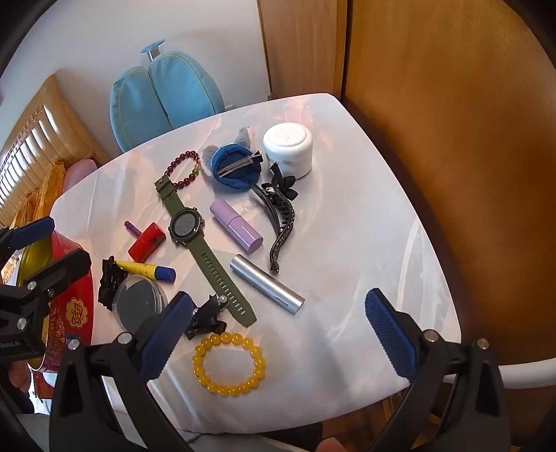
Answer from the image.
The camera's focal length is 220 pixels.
Quick one: depth of the blue plush hair clip at (235, 167)? Round it. Tell me briefly.
Estimated at 10 inches.
Depth reading at the surface at (189, 388)? Round it. Tell me briefly.
About 7 inches.
Give me the range from the camera to the blue chair at (163, 93). Round it. Tell me briefly.
About 23 inches from the camera.
In this picture, how far from the camera is the green watch at (186, 226)? Round it. Answer in a sentence.
It's about 10 inches away.
Which is further off, the small black bow clip at (205, 315) or the white jar at (289, 149)? Answer in a sentence.
It would be the white jar.
Find the distance between the purple lipstick at (237, 226) and the camera. Round it. Answer in a sentence.
It's about 9 inches away.
Which of the silver tube at (266, 283) or the surface at (264, 60) is the shorter distance from the camera? Answer in a sentence.
I'd say the silver tube at (266, 283).
What's the z-distance of the white table at (366, 243) from the camera? Round it. Answer in a sentence.
Its depth is about 9 inches.
